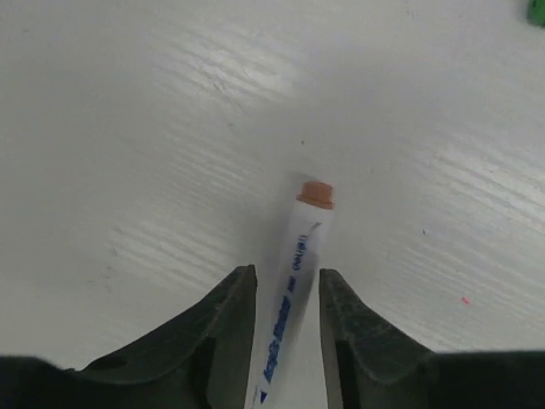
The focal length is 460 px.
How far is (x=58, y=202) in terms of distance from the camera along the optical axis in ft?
0.550

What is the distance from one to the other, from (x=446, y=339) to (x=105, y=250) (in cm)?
13.1

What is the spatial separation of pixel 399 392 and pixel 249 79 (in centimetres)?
12.9

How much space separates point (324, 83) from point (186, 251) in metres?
0.077

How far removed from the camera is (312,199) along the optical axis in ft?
0.521

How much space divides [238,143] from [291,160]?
0.019 metres

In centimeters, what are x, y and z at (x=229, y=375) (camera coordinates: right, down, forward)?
(-0.9, 3.7, 9.8)

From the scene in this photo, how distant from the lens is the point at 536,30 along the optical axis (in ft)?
0.474

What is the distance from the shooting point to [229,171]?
6.32 inches

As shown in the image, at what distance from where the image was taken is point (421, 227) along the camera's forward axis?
0.521 ft

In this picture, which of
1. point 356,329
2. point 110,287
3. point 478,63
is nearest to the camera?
point 356,329

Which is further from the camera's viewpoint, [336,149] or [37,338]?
[37,338]

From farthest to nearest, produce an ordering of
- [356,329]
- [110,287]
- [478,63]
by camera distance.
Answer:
[110,287] → [478,63] → [356,329]

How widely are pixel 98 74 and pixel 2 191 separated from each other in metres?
0.055

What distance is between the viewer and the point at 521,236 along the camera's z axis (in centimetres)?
15.6

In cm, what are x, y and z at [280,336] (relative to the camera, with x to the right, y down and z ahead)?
(0.3, 4.9, 16.7)

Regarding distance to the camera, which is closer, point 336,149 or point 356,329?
point 356,329

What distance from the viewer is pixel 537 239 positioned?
15.6cm

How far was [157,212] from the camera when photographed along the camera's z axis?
165 millimetres

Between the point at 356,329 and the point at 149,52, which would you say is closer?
the point at 356,329

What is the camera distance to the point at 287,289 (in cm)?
16.4

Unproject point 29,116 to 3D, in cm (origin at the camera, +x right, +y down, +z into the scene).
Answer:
(-8.3, -3.0, 16.3)
